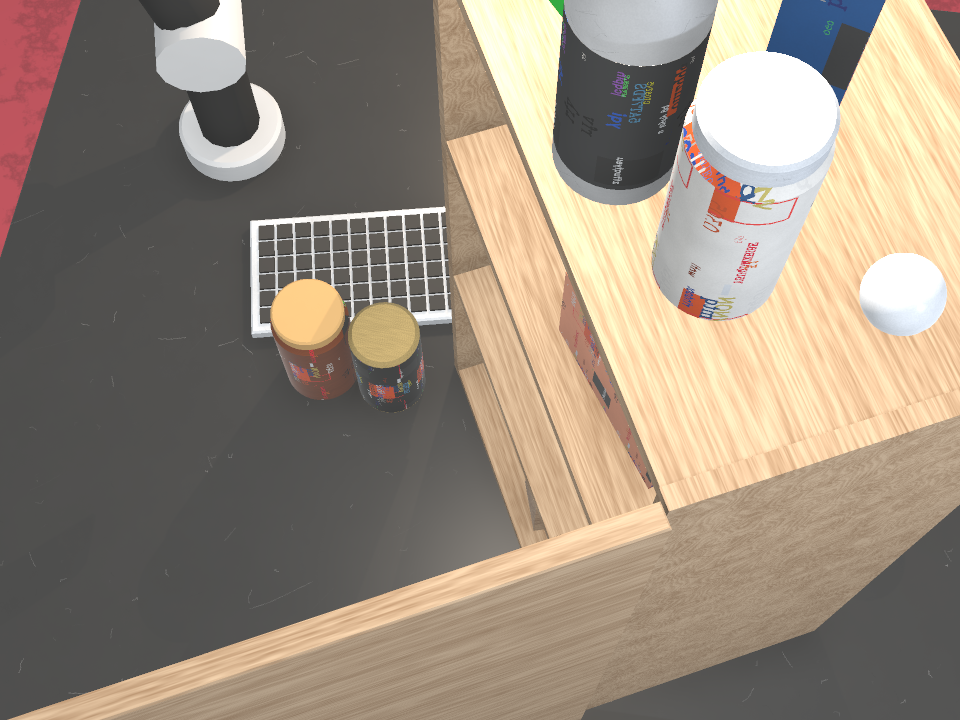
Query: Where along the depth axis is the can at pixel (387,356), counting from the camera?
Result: About 1.17m.
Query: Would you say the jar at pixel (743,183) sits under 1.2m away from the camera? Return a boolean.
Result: True
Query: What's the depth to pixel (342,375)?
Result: About 1.25m.
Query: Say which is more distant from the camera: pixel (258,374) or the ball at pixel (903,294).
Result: Pixel (258,374).
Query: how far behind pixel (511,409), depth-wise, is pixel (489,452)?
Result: About 0.20m.
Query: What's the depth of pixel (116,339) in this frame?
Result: About 1.32m.
